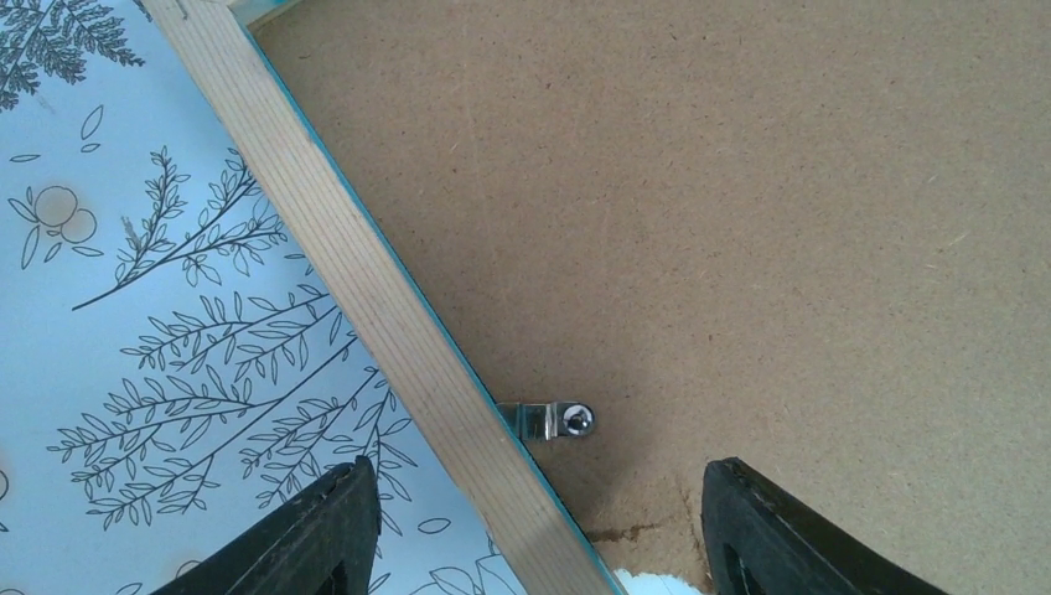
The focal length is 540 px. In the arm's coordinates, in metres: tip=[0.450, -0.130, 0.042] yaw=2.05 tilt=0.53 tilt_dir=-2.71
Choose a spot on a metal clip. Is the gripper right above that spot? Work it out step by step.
Metal clip: pixel (538, 420)
Going straight down, the gripper lands at: (536, 475)
Error right in the picture ~ 0.001 m
Error up in the picture ~ 0.008 m
Picture right, in the arm's axes = (cos(yaw), sin(yaw)) = (cos(2.05), sin(2.05)) = (-0.461, 0.887)
Picture up, in the arm's axes = (-sin(yaw), cos(yaw)) = (-0.887, -0.461)
Move = error right * picture right + error up * picture up = 0.001 * (-0.461, 0.887) + 0.008 * (-0.887, -0.461) = (-0.008, -0.003) m
Target = tip + move = (0.450, -0.130) + (-0.008, -0.003) = (0.442, -0.133) m
Length of the move = sqrt((-0.008)**2 + (-0.003)**2) = 0.009 m
Lined up (within 0.02 m)? 0.009 < 0.02, so yes
